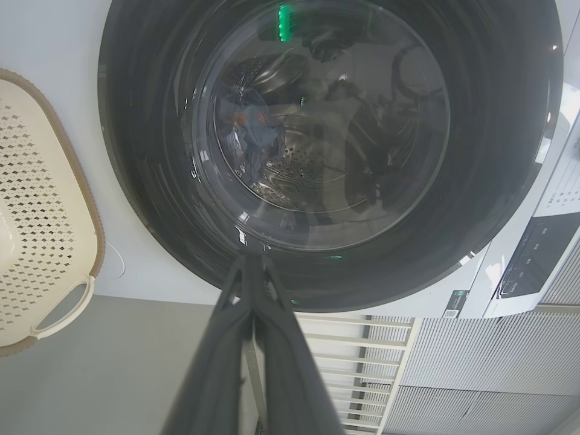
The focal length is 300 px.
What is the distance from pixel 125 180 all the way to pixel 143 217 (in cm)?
5.5

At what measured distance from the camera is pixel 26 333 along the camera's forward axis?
1.004ft

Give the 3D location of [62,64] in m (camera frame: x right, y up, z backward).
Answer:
(-0.272, 0.184, -0.320)

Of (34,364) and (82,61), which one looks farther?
(34,364)

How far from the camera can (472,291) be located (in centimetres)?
45.5

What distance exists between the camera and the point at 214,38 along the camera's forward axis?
29.6cm

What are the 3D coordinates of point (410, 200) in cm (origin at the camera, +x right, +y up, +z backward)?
(14.3, 2.0, -37.2)

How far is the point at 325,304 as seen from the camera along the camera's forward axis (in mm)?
426

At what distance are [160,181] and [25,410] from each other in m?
0.45

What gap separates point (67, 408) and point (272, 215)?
53.5 centimetres

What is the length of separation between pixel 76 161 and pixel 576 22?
56.7 cm

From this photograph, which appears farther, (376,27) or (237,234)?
(237,234)

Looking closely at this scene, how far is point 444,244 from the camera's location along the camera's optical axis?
37.0 centimetres

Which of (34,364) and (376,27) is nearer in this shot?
(376,27)

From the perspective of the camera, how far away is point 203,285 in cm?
50.1

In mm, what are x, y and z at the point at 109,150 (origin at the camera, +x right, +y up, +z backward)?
(-218, 81, -335)

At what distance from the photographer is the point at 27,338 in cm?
30.3

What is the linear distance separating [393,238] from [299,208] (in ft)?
0.41

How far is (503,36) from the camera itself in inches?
10.26

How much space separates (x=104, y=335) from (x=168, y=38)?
62.6cm

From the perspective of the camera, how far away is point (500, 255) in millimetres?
414
